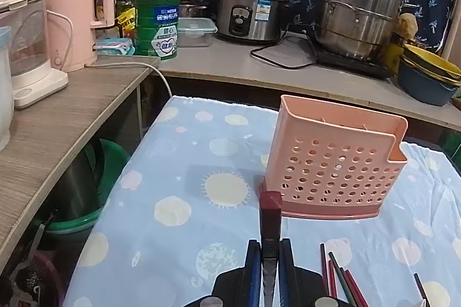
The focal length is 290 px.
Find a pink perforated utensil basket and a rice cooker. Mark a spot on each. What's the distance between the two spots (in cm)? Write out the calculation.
Pink perforated utensil basket: pixel (335, 160), depth ≈ 34.4 cm
Rice cooker: pixel (250, 2), depth ≈ 83.5 cm
Gap in the image plane ≈ 55.5 cm
Depth gap = 83.5 − 34.4 = 49.1 cm
Distance = √(gap in the image plane² + depth gap²) = √(55.5² + 49.1²) = 74.1 cm
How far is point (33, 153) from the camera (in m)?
0.328
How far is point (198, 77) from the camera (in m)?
0.696
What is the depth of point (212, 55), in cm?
80.8
